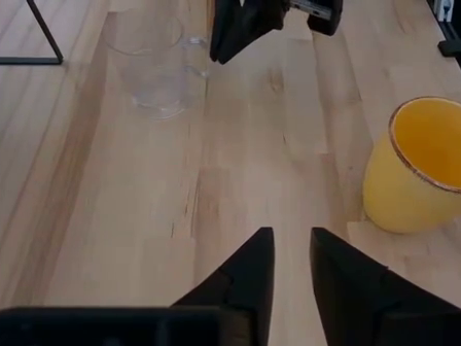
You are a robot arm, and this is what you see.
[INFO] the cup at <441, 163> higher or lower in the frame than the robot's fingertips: Higher
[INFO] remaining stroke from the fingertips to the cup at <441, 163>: 18.4cm
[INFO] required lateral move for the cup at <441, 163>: Right
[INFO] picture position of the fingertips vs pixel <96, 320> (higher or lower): Higher
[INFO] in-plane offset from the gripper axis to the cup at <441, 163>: Right: 14.2cm and down: 2.2cm
